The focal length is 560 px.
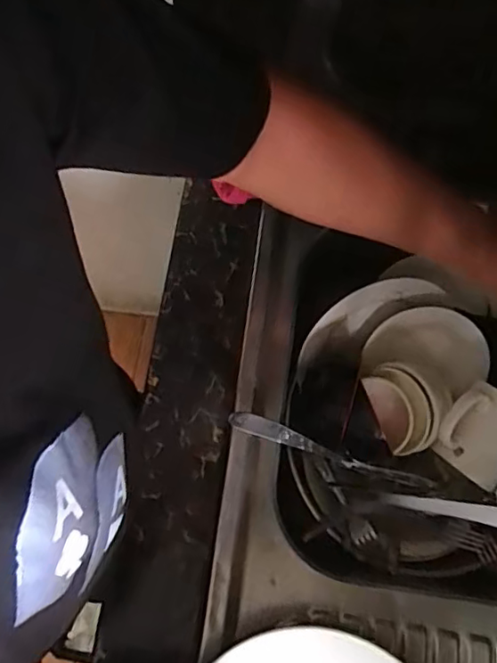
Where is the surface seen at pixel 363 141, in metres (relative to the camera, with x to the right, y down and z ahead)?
(0.082, -0.137, 0.394)

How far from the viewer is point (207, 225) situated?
620mm

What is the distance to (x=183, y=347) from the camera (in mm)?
586

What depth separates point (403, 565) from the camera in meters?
0.608

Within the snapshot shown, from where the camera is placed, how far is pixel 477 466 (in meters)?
0.589

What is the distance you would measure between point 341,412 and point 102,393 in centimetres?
26.4

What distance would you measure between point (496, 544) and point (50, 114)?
58.3 cm

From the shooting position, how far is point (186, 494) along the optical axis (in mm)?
549

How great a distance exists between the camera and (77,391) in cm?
40.8

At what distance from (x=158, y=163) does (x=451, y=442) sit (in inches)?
16.54

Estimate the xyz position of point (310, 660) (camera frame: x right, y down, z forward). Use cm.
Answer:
(5.0, 26.3, 46.7)

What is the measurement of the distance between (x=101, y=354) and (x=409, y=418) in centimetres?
33.2

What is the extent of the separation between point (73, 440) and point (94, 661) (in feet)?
0.858

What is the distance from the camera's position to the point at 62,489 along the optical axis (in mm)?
352

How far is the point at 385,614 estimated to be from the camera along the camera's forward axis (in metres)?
0.522

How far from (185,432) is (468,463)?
0.965ft

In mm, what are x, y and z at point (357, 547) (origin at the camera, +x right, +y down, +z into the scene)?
(114, 224, 601)

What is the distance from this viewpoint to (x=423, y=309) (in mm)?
623
